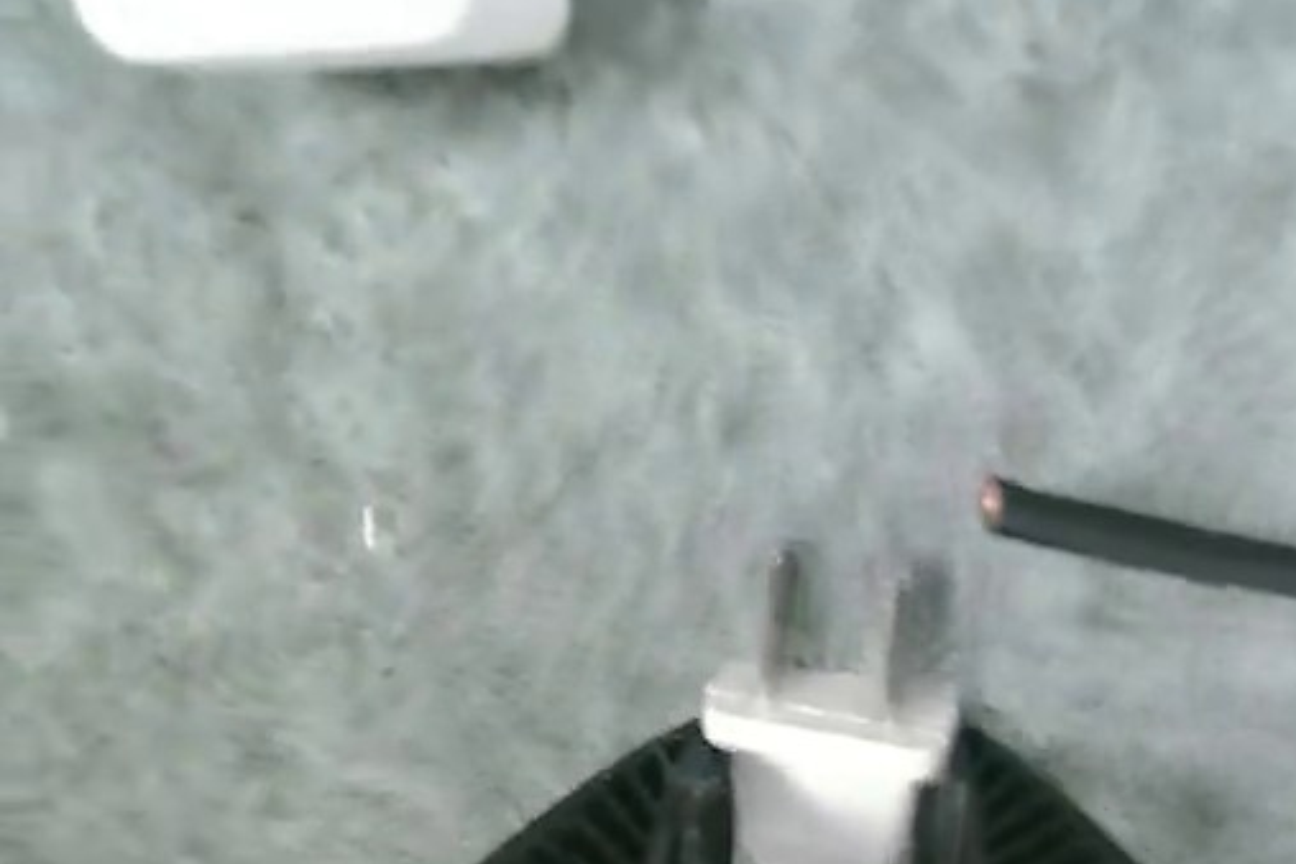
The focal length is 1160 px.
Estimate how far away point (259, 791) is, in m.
0.152
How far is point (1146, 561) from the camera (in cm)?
11.9
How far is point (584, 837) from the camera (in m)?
0.109
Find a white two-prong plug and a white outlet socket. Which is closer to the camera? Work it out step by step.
White two-prong plug: at (824, 717), depth ≈ 12.1 cm
White outlet socket: at (308, 3), depth ≈ 10.0 cm
Compare the depths: 10.0 < 12.1
Closer: white outlet socket
